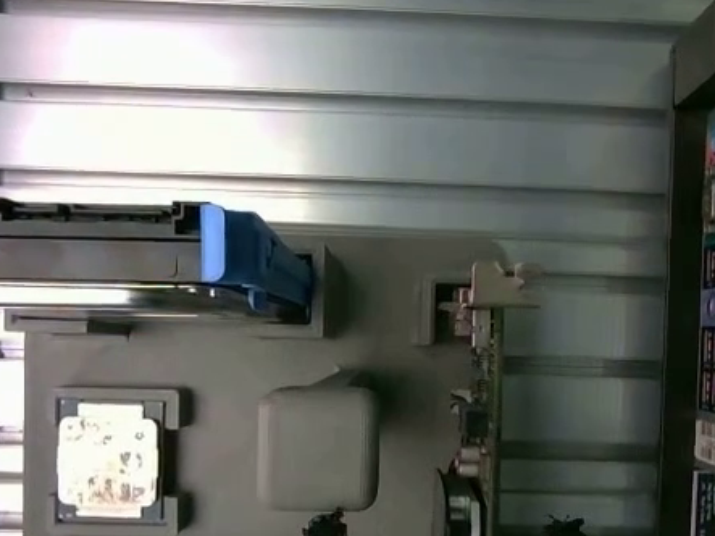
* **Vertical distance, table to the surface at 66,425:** 0.9 inches
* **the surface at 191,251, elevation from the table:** 6.1 inches
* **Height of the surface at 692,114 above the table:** 0.7 inches
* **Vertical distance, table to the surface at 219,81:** 0.0 inches
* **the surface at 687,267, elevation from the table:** 0.7 inches
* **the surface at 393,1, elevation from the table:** 0.0 inches
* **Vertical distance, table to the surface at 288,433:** 5.7 inches
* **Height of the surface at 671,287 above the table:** 0.7 inches
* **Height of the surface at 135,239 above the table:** 6.1 inches
